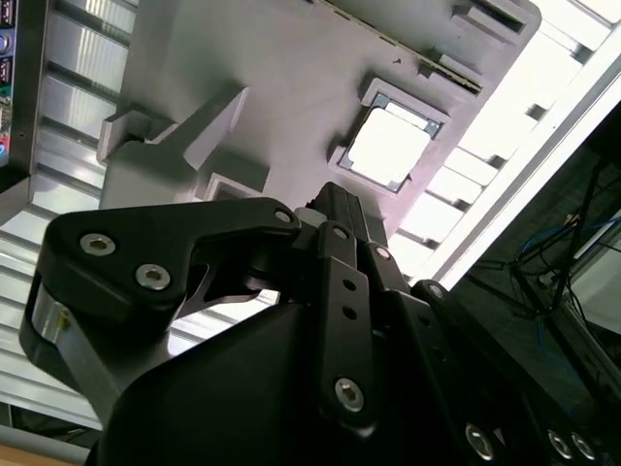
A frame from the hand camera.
**Question:** What depth would a depth sensor at the camera report for the point at <267, 411> in cm? No need to be exact.
**Answer:** 6 cm

**Question:** I need the actual distance from the point at <496, 150> to the point at <81, 264>, not the on-screen one. (in cm) No need to be exact.
**Answer:** 27 cm

**Question:** Ranking the point at <607, 297> and the point at <496, 150> by distance from the camera, which comes out farther?
**Answer:** The point at <607, 297>

**Question:** Which is closer to the camera if you compare the point at <462, 287> and the point at <545, 406>?
**Answer:** The point at <545, 406>

